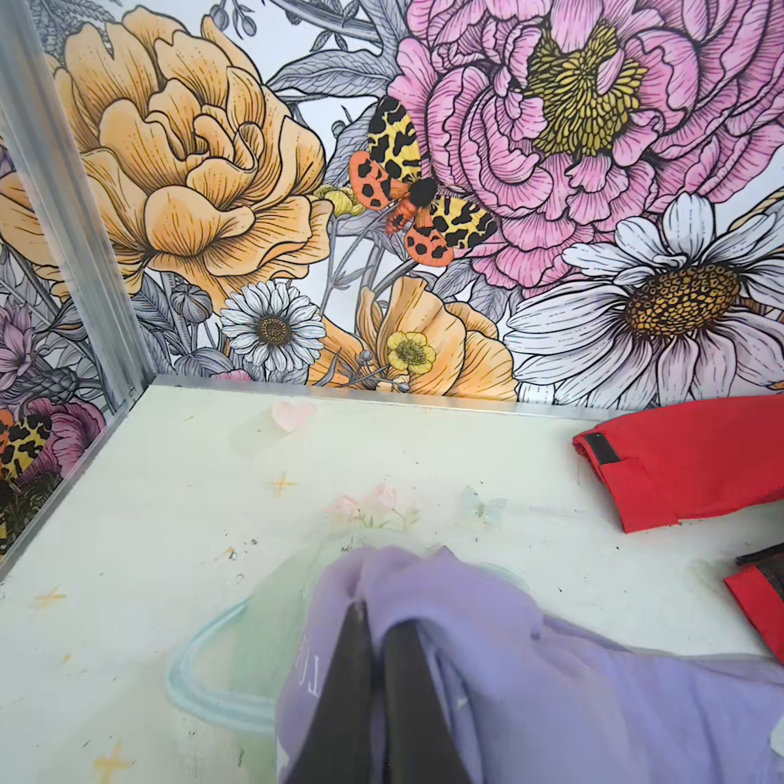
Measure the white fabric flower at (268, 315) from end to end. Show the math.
True span ≈ 11.4 cm
Opposite edges: (258, 283), (287, 372)
Apparent span = √((287 - 258)² + (372 - 283)²) = 94 px
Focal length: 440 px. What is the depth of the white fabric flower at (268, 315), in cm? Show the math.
Depth = focal length × true span / apparent span = 440 × 11.4 / 94 = 53.4 cm
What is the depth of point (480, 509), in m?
0.42
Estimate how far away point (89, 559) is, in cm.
37.7
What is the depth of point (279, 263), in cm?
49.0
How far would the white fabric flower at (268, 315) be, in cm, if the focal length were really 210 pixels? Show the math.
Depth = focal length × true span / apparent span = 210 × 11.4 / 94 = 25.5 cm
